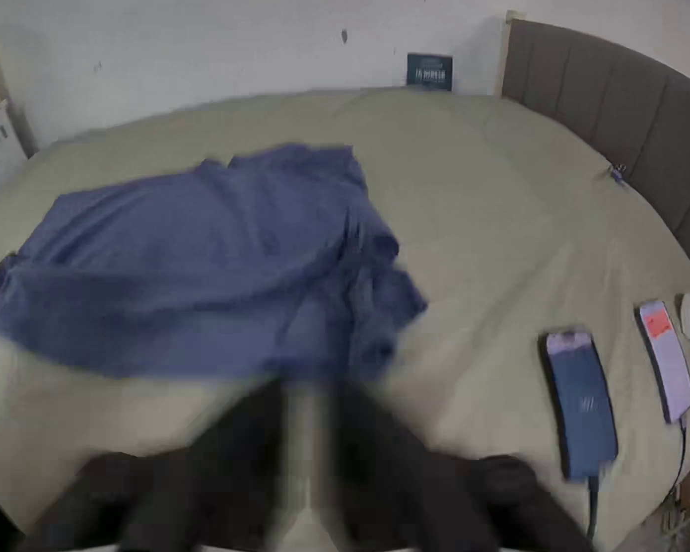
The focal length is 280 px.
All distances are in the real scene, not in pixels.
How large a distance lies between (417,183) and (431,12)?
79.5 cm

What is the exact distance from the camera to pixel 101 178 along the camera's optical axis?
425 mm

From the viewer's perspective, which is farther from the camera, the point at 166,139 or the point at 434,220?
the point at 166,139

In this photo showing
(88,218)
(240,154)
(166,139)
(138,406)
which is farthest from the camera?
(166,139)

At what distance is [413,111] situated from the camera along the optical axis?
59.5 centimetres

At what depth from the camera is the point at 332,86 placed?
822mm

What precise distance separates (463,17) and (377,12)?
314 millimetres

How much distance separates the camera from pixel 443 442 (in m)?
0.182

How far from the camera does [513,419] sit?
18.8 centimetres

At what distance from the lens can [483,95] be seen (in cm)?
83.0

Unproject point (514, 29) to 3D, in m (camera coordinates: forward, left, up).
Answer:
(0.584, -0.607, 0.780)

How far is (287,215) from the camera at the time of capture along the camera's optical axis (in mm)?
305

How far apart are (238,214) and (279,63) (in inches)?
30.17

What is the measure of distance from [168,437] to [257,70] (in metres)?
1.014

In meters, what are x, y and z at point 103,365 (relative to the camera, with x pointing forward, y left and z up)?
(0.192, 0.220, -0.094)

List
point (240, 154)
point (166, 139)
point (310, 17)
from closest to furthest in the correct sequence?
point (240, 154) < point (166, 139) < point (310, 17)

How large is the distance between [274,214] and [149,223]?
0.578ft

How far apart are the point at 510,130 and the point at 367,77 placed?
550 mm

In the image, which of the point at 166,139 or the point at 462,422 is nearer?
the point at 462,422

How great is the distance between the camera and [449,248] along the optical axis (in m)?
0.298

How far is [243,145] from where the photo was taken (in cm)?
47.8

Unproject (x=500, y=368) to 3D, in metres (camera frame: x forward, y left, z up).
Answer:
(0.215, -0.134, -0.082)

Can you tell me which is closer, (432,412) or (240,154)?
(432,412)
